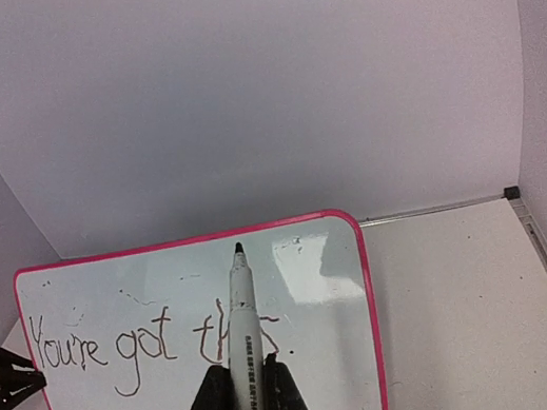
**Question:** the camera and the surface at (284, 110) less than 300 mm apart?
**Answer:** No.

**Question:** Tell me which of the surface at (300, 357) and the white marker @ (243, 312) is more distant from the lens.
**Answer:** The surface at (300, 357), by depth.

**Question:** How far does the board @ (327, 292) lie from the point of view of this shot in millimeters?
**Answer:** I'd estimate 289 mm.

**Question:** Can you measure the surface at (546, 193) to the white marker @ (243, 312) in millimeters?
**Answer:** Around 590 mm, point to point.

**Question:** The surface at (271, 41) — depth in millimeters?
**Answer:** Roughly 501 mm.

